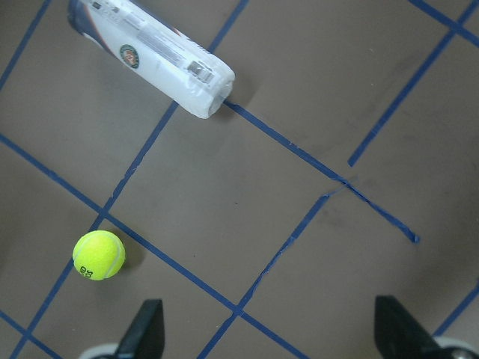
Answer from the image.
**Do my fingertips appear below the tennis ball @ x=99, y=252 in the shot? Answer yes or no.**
yes

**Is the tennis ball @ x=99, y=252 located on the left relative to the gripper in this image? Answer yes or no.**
yes

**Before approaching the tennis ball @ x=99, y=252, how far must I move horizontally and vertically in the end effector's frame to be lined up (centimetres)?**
left 20.3cm, down 6.9cm

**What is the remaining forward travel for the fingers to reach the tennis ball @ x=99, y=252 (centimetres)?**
29.4cm

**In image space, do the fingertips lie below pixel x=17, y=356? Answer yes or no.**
no

